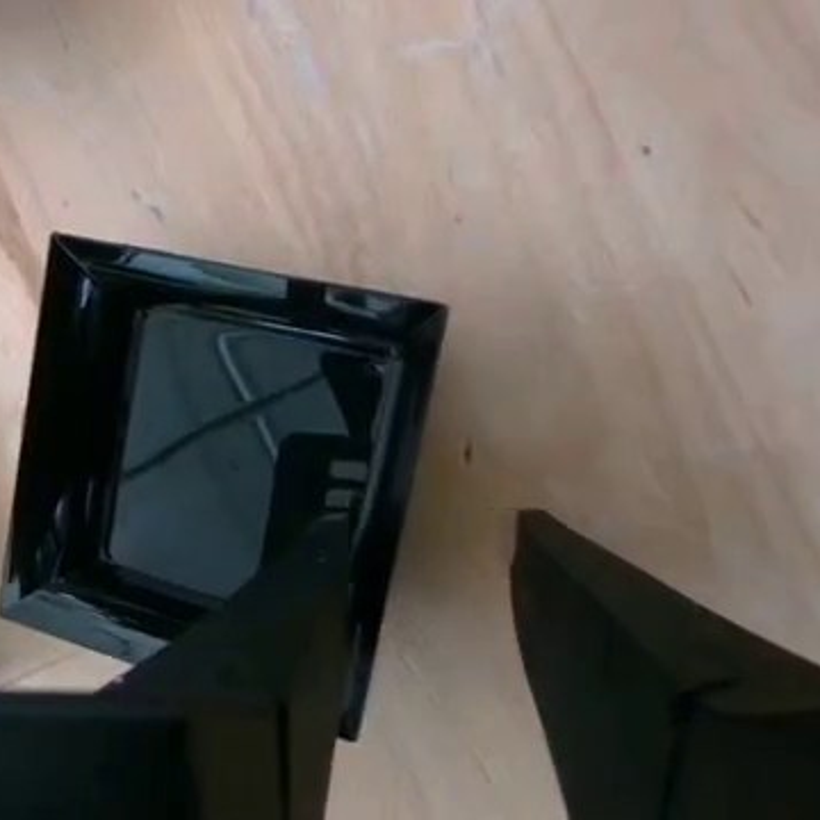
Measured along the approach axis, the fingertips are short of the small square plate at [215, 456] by 0.011m.
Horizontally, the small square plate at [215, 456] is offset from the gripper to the left.
